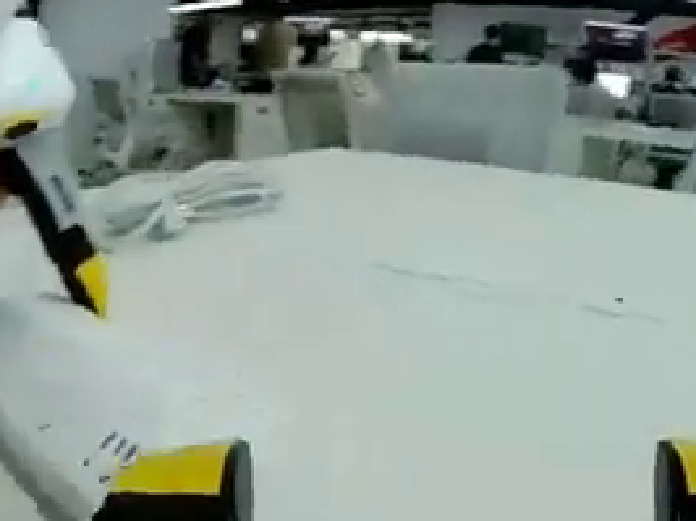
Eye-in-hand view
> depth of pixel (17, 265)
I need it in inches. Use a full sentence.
The estimated depth of pixel (17, 265) from the camera is 17.3 in.
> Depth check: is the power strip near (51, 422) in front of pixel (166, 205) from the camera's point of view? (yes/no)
Yes
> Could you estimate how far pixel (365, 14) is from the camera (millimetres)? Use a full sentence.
The z-distance from the camera to pixel (365, 14) is 4646 mm.
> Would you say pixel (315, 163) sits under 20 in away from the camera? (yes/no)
No
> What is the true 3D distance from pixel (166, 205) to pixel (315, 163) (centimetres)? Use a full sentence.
A straight line from pixel (166, 205) to pixel (315, 163) would be 47.0 cm long.
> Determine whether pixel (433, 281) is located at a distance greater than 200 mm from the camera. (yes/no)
Yes
